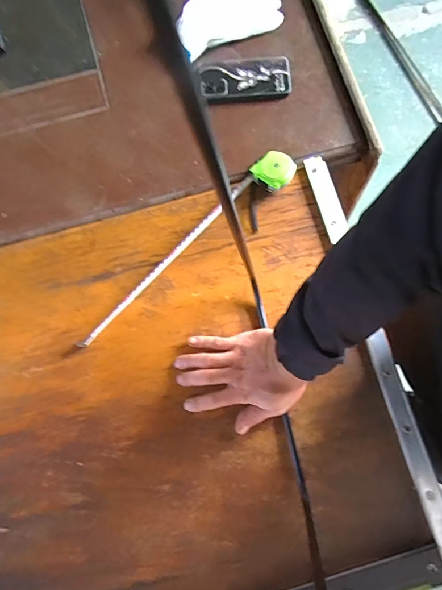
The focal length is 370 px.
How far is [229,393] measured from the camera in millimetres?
520

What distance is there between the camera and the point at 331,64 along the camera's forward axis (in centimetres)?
65.3

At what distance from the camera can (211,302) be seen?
58.2 cm

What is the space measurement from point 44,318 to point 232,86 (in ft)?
1.649

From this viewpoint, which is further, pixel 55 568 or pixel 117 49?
pixel 117 49

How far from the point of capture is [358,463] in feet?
1.776

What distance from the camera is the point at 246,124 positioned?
0.631 meters

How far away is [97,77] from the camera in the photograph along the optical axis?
0.653 meters

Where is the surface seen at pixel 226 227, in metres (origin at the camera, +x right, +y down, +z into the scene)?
(0.009, -0.110, 0.600)

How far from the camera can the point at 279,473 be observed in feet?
1.753

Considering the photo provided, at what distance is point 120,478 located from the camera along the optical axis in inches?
21.08

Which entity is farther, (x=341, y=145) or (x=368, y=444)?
(x=341, y=145)

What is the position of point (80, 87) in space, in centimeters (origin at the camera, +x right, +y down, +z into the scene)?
(-24.8, -36.6, 64.8)

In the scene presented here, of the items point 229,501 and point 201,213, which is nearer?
point 229,501

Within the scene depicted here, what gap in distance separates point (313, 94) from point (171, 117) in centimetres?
25.1

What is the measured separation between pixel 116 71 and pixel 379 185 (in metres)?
1.052

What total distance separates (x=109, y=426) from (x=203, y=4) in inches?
28.73

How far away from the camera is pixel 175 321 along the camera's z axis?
22.84 inches

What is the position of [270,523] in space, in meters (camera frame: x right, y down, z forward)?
(0.070, 0.323, 0.521)

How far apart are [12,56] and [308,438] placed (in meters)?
0.830
